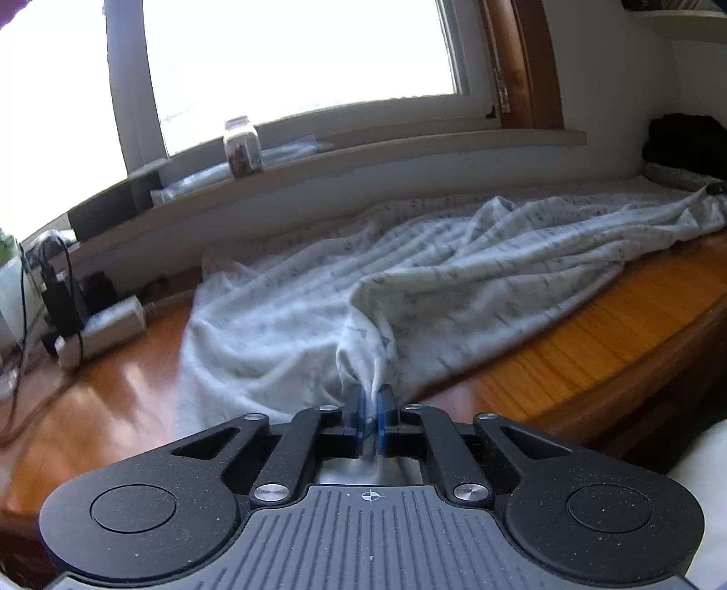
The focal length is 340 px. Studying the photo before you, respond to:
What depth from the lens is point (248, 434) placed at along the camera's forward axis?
8.1 cm

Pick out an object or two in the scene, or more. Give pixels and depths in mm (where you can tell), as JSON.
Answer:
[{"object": "glass jar", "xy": [243, 145]}, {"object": "white patterned garment", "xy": [455, 282], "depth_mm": 218}, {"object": "wooden table", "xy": [614, 345], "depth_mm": 179}, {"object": "power strip", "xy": [105, 327], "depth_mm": 290}]

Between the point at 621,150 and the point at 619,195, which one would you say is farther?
the point at 621,150

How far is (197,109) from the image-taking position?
0.467m

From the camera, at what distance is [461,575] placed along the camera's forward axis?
38mm

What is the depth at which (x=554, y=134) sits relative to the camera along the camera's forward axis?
485mm

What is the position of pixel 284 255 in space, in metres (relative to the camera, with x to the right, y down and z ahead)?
(-0.100, -0.062, 0.391)

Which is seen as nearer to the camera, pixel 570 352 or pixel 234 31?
pixel 570 352

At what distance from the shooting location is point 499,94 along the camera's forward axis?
1.755 feet

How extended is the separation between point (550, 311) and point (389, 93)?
1.760ft

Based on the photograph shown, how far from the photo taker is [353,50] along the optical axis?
1.631ft

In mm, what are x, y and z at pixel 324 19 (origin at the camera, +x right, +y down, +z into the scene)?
(-83, -529, 455)

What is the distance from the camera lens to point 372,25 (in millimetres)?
481

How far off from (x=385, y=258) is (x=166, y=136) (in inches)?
18.47

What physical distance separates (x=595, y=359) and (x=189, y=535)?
21.2 centimetres

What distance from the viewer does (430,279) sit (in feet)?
0.701

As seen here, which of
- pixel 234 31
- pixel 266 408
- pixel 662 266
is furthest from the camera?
pixel 234 31

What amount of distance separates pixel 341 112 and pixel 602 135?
0.558 meters
